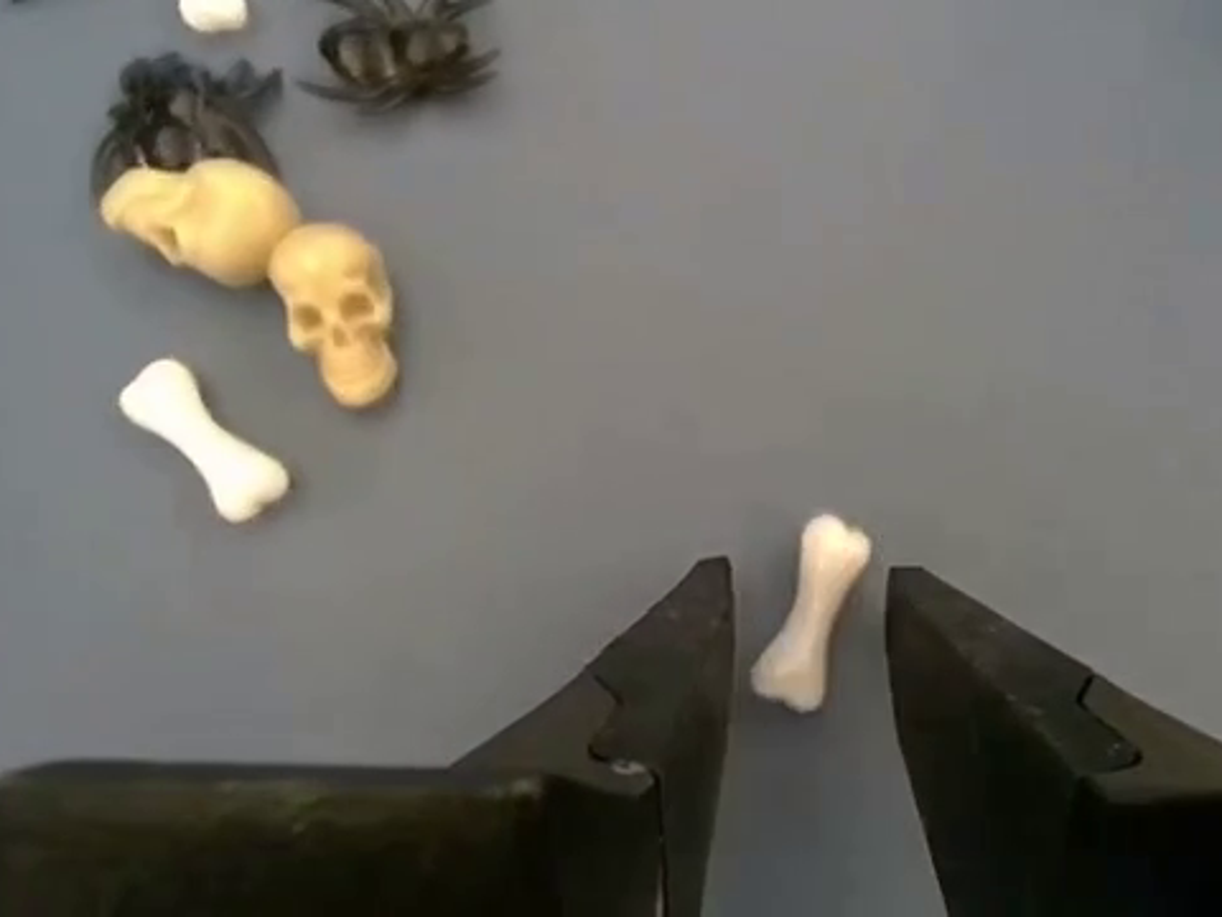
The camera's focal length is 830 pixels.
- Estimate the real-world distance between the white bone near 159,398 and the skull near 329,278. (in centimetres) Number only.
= 2.8
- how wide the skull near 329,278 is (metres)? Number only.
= 0.014
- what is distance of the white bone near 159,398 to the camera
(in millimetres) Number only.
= 107
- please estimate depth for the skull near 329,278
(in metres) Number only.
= 0.107
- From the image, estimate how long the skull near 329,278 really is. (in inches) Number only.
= 1.0
